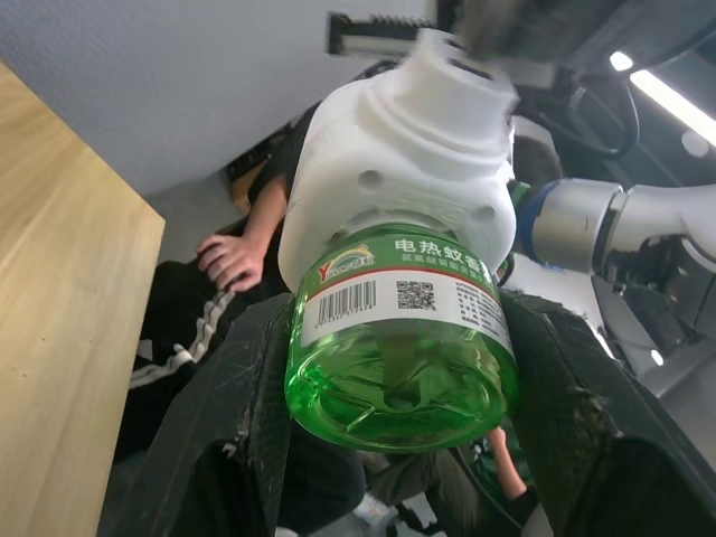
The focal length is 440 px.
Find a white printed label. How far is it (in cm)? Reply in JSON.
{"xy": [384, 295], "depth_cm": 6.9}
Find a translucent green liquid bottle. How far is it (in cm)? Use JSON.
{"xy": [401, 360], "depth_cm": 7.0}
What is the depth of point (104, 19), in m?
0.484
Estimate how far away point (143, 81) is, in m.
0.552
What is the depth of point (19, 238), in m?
0.284
